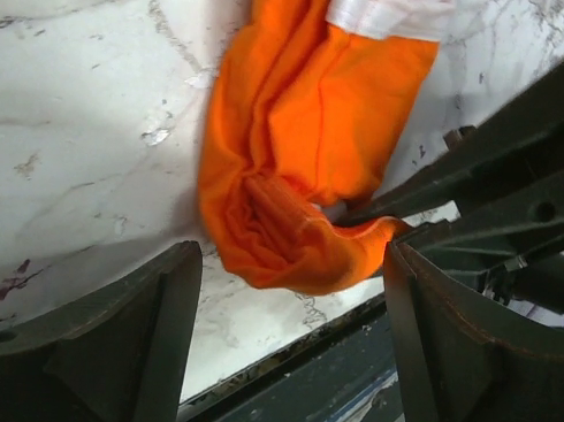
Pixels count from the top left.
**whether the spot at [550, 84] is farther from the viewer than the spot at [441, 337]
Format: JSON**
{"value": true}

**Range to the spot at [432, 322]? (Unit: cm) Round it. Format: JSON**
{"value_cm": 9}

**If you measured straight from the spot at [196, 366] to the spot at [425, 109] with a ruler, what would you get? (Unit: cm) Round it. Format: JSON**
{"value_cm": 18}

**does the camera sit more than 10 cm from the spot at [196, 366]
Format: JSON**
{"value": true}

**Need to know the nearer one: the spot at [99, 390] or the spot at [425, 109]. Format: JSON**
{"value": "spot at [99, 390]"}

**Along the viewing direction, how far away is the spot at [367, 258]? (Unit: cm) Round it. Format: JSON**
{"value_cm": 17}

